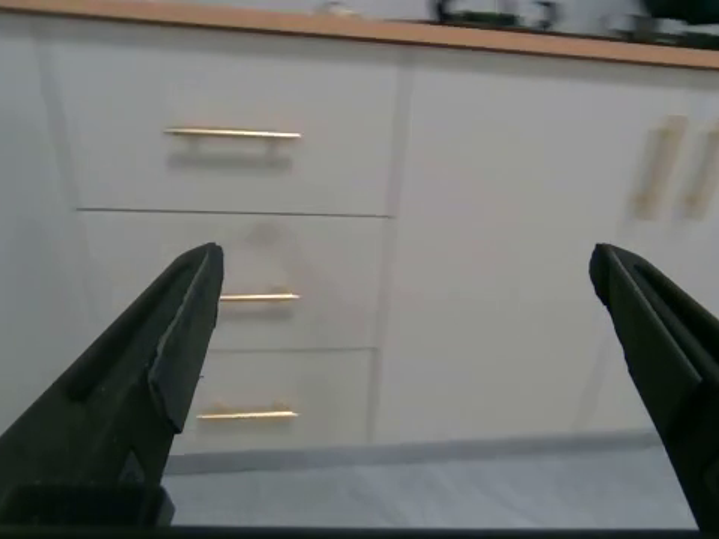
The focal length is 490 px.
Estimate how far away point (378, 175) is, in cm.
67.5
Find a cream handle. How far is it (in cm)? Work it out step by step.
Position in the image: (670, 134)
Edge pixels: (642, 217), (676, 116)
Apparent size = sqrt((676 - 642)^2 + (217 - 116)^2) = 107 px
True size: about 16.1 cm
Depth = focal length * true size / apparent size = 490 * 16.1 / 107 = 73.7 cm
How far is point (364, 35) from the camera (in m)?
0.570
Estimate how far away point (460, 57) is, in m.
0.610
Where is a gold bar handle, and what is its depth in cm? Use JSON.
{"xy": [184, 129], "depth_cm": 58.9}
